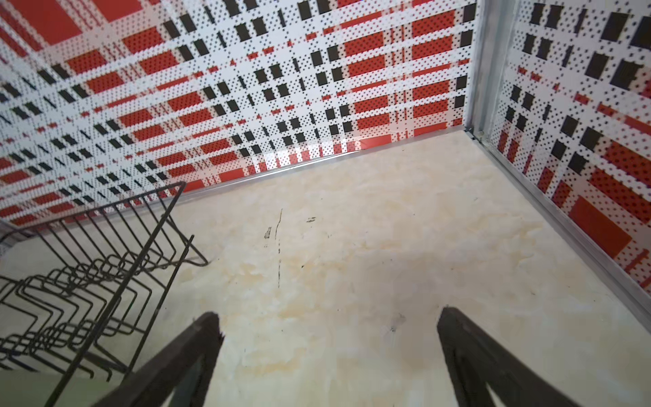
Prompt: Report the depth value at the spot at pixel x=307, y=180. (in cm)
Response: 45.2 cm

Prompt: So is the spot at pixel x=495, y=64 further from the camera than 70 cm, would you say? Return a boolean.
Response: false

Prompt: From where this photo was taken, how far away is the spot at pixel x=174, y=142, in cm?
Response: 51.2 cm

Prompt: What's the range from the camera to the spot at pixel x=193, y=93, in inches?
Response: 17.5 in

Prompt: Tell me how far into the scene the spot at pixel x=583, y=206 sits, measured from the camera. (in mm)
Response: 294 mm

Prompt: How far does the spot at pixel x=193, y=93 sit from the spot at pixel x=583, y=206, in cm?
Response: 64.6 cm

